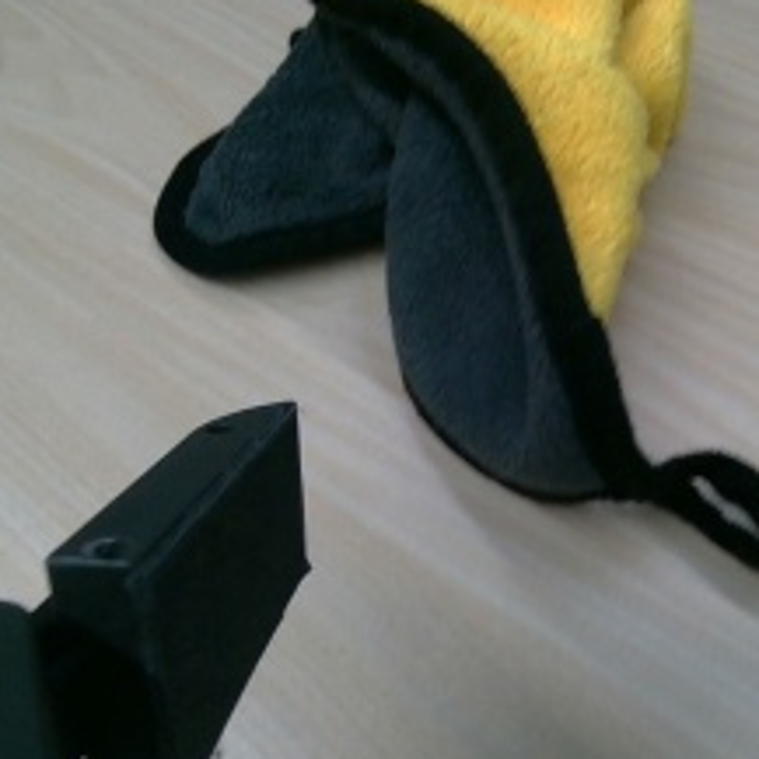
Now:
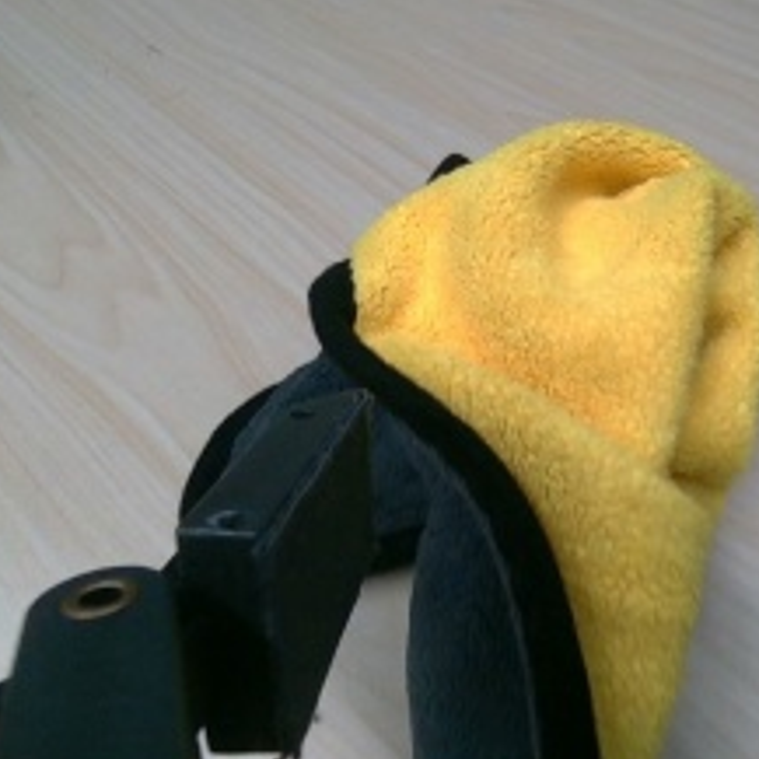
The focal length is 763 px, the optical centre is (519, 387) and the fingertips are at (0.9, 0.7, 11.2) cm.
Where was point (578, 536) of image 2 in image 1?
[537, 107]
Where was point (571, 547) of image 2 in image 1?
[534, 117]
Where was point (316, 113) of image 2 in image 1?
out of view
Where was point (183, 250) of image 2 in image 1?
[124, 38]
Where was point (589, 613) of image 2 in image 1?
[553, 167]
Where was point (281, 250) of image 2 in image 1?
[224, 34]
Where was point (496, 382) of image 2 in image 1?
out of view
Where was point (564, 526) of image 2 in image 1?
[526, 99]
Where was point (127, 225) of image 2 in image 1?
[62, 20]
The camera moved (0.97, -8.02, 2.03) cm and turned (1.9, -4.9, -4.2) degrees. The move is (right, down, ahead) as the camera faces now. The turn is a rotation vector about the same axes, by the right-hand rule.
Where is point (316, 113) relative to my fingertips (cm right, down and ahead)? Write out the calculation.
Match in image 1: out of view, so can't triangulate
Depth by eye: about 33.0 cm
Right of the camera = (x - centre x) * depth / focal length = (316 - 519) * 33.0 / 763 = -8.8 cm
Down from the camera = (y - centre y) * depth / focal length = (113 - 387) * 33.0 / 763 = -11.9 cm
From the fingertips = (right, down, depth) - fingertips = (-8.8, -11.9, 33.0) - (0.9, 0.7, 11.2) = (-9.7, -12.6, 21.8) cm
Is that point where the fingertips would close? no
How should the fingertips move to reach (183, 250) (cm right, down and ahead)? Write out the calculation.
Match in image 1: (124, 38)
Lens distortion: small
Corrected for the turn = (124, 38) rotated by (-1.9, 4.9, 4.2) degrees = (232, 56)
Parallax in y = 56 - 250 = -194 px
Pixels from centre = 56 - 387 = -331 px
Depth = (focal length * move down - pixels from centre * move ahead) / parallax = (763 * (-8.02) - (-331) * 2.03) / (-194) = (-6119.26 - (-671.93)) / (-194) = -5447.33 / (-194) = 28.1 cm
Right of the camera = (x - centre x) * depth / focal length = (183 - 519) * 28.1 / 763 = -12.4 cm
Down from the camera = (y - centre y) * depth / focal length = (250 - 387) * 28.1 / 763 = -5.0 cm
From the fingertips = (right, down, depth) - fingertips = (-12.4, -5.0, 28.1) - (0.9, 0.7, 11.2) = (-13.3, -5.7, 16.9) cm
Is that point where the fingertips would close? no
